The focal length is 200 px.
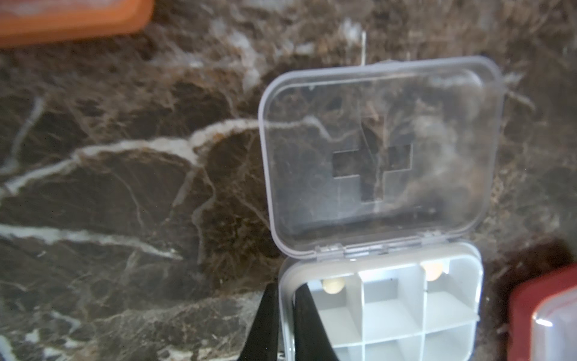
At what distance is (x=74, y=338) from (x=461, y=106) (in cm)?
20.9

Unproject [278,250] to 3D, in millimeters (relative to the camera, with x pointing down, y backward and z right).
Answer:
(32, -98, -3)

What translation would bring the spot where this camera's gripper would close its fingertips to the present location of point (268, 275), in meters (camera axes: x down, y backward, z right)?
(-0.006, -0.006, -0.008)

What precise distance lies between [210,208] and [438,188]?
111 mm

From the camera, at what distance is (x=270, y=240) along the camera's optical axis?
0.097 meters

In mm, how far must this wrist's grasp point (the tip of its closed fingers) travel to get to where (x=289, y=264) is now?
13

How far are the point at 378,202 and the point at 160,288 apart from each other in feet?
0.365

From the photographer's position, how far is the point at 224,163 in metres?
0.086

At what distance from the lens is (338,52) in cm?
8.2

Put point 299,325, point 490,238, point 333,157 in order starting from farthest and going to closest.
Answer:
point 490,238 → point 333,157 → point 299,325

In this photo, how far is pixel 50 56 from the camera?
0.071m

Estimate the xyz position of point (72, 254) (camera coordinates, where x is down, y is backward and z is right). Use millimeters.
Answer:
(30, -87, -92)

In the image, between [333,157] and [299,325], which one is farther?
[333,157]

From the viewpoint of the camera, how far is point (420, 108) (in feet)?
0.299

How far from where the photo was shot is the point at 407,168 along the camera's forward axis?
9.7 centimetres

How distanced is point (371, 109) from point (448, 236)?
68 millimetres

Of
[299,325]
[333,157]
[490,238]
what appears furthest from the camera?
[490,238]

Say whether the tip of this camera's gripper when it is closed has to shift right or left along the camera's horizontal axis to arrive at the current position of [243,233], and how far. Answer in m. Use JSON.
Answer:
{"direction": "left", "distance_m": 0.020}

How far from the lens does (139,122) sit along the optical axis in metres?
0.079

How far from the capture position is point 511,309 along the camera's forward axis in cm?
11.8

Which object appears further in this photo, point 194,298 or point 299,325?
point 194,298

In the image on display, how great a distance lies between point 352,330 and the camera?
91 millimetres

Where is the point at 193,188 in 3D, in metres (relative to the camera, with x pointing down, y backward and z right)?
(0.003, -0.087, -0.040)

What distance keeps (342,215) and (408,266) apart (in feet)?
0.122

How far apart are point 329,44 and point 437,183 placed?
0.080 metres

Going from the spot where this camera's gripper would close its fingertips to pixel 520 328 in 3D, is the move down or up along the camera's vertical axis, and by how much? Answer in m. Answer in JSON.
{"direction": "down", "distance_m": 0.028}

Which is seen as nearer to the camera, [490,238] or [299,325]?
[299,325]
